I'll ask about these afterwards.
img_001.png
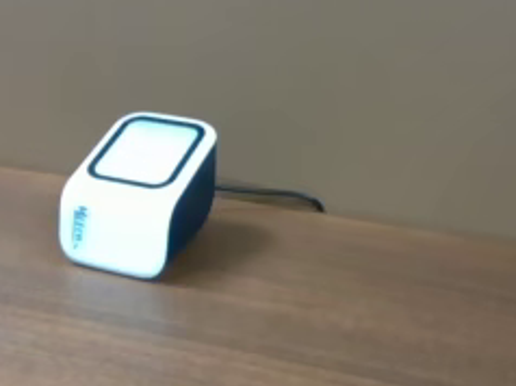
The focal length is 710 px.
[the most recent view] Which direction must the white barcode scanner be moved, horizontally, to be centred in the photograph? right
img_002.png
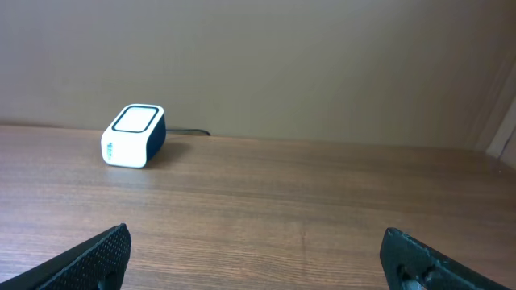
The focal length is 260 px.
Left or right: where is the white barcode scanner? left
